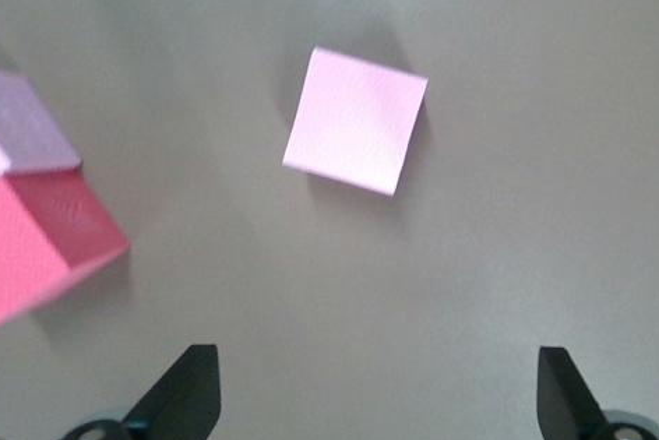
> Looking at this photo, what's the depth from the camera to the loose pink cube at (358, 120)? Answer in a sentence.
The loose pink cube at (358, 120) sits 0.274 m from the camera.
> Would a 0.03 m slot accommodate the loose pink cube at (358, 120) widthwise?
Nope
